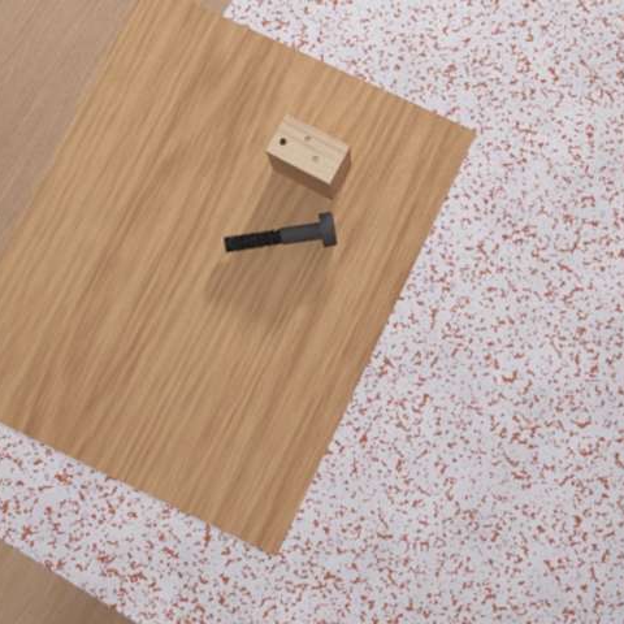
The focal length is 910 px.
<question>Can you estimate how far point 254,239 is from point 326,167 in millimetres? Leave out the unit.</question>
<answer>93</answer>
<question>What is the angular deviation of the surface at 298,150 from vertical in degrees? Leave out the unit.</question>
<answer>90</answer>
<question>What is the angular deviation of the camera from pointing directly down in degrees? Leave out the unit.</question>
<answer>8</answer>
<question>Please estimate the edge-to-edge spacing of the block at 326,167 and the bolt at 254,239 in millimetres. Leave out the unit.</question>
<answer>14</answer>
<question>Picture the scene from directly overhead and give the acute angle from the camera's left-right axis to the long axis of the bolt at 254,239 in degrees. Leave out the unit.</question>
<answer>8</answer>
